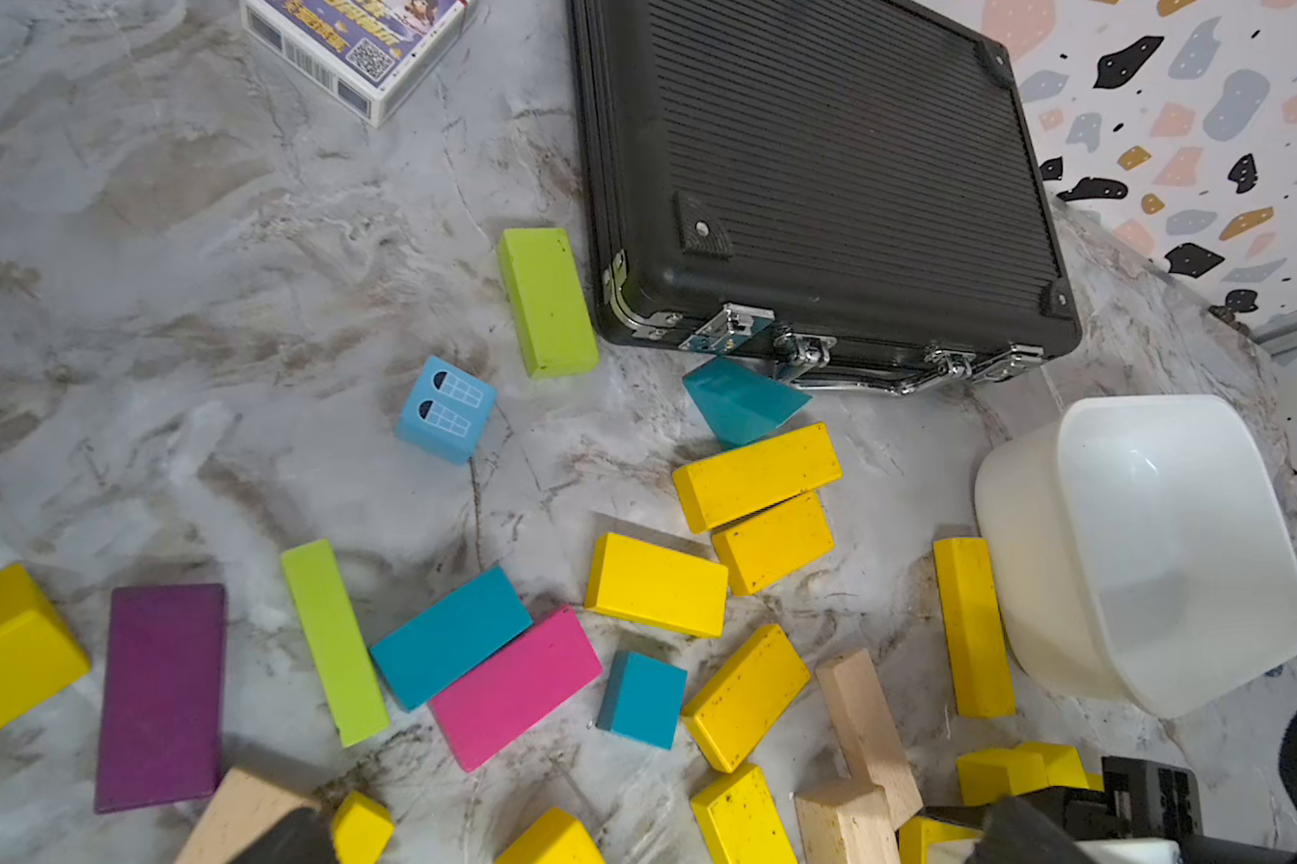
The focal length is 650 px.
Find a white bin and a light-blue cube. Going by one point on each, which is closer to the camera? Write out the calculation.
White bin: pixel (1125, 505), depth ≈ 46.9 cm
Light-blue cube: pixel (450, 401), depth ≈ 24.7 cm
Compare the depths: 24.7 < 46.9
Closer to the camera: light-blue cube
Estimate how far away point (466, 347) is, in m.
0.275
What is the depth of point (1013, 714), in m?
0.351
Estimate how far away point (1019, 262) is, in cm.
37.5
